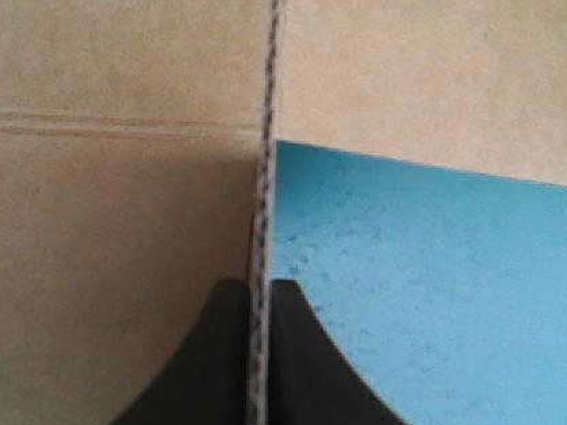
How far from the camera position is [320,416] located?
3.12 inches

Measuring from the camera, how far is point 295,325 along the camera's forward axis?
10.3cm

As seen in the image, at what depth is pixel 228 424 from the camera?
78 millimetres

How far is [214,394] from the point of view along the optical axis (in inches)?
3.27
